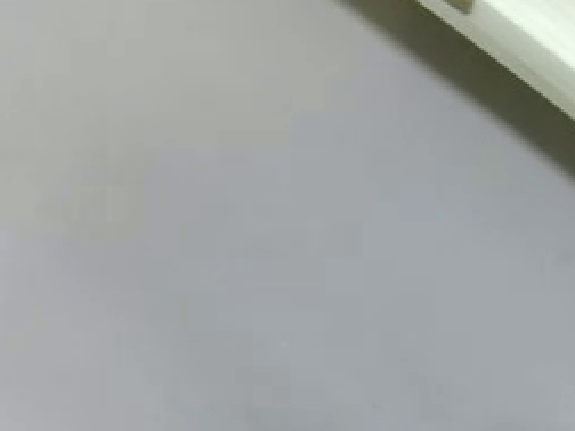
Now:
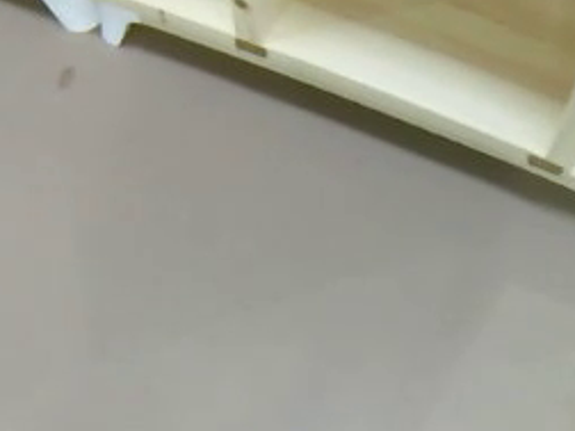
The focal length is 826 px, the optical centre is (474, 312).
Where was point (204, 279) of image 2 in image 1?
[232, 416]
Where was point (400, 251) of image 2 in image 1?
out of view
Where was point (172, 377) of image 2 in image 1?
out of view
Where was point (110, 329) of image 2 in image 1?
out of view
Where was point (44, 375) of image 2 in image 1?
out of view
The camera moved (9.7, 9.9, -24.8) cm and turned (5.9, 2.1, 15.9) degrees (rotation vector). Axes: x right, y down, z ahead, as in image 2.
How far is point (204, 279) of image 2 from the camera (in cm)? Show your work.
In image 1: (232, 416)
Lens distortion: too large to triangulate
Depth by eye: about 49.0 cm
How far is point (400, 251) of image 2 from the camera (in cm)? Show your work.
In image 1: out of view, so can't triangulate
Depth by eye: about 51.5 cm
